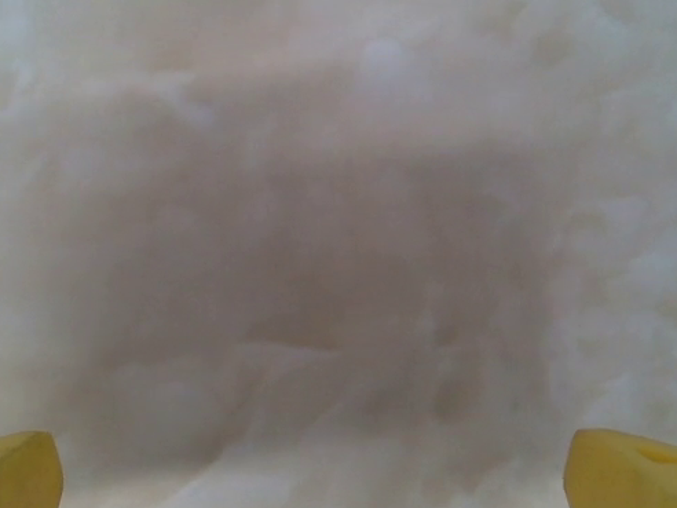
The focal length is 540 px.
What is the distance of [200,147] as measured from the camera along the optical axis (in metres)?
0.126

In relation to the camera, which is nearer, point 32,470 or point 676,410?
point 32,470

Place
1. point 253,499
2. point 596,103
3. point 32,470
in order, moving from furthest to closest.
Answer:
point 596,103 > point 253,499 > point 32,470

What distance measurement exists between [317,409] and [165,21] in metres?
0.099

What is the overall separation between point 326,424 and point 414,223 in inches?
2.01

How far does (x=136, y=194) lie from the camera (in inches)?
4.84

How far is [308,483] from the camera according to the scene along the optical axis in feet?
0.398

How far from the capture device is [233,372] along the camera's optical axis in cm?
12.2

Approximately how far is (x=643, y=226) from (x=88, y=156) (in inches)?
5.36

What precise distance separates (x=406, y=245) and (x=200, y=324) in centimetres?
5.2

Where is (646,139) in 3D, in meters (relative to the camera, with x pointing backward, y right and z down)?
(-0.141, 0.079, -0.029)

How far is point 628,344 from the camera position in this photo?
0.442ft

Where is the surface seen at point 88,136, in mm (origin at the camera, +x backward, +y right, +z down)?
(-123, -58, -27)

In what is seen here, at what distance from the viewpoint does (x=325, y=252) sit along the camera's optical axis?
0.127 m

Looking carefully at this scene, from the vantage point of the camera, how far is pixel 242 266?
0.124 meters

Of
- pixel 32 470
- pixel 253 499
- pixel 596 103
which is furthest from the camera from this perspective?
pixel 596 103

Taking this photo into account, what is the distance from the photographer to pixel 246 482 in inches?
4.70

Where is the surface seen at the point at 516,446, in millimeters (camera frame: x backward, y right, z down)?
(-128, 42, 45)

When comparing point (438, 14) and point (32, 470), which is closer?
point (32, 470)

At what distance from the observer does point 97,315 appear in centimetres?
11.9

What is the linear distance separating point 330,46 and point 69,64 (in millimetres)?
63

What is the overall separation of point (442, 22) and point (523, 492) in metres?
0.115

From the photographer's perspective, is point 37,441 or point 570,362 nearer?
point 37,441
